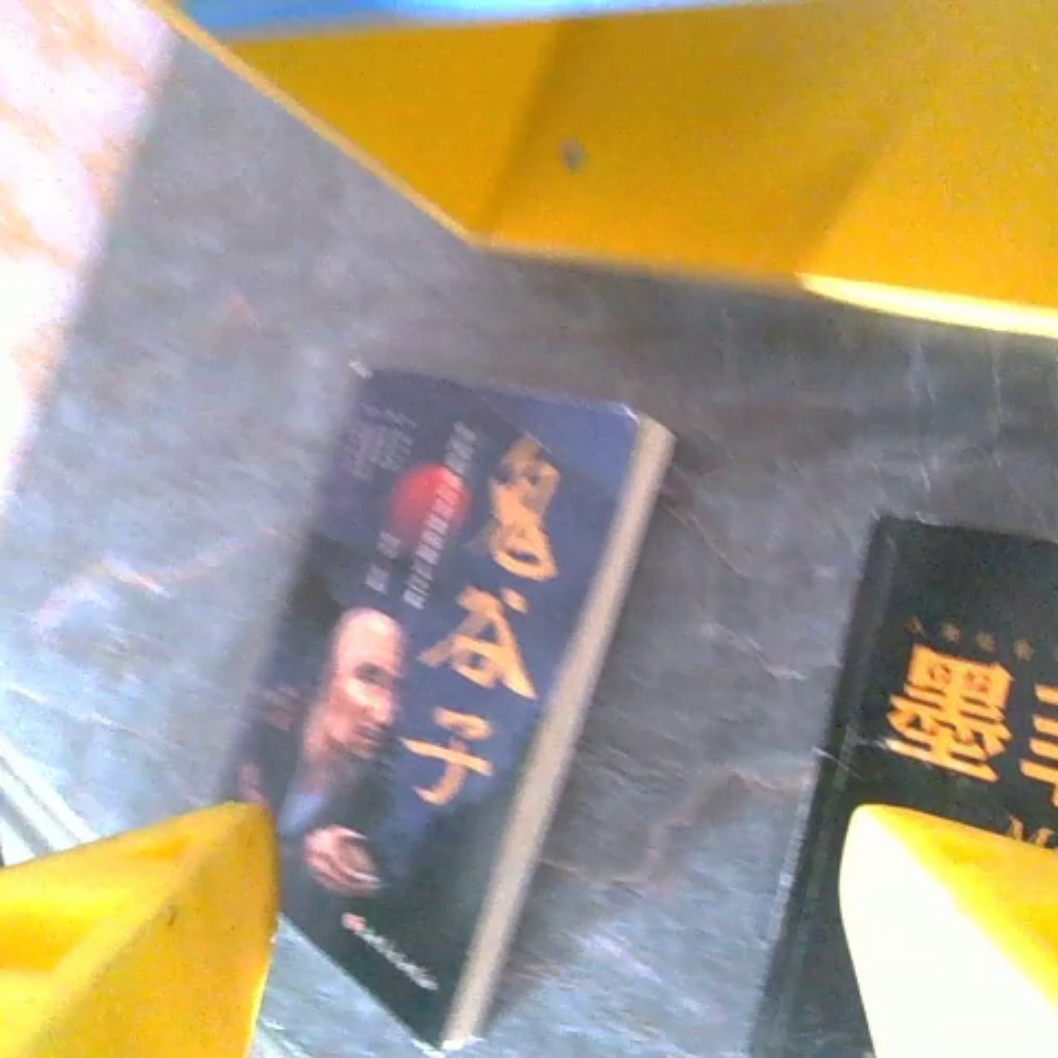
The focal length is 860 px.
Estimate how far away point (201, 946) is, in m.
0.075
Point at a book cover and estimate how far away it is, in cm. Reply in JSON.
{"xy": [430, 629], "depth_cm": 30.4}
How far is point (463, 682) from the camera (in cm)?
29.1
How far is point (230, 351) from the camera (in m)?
0.436
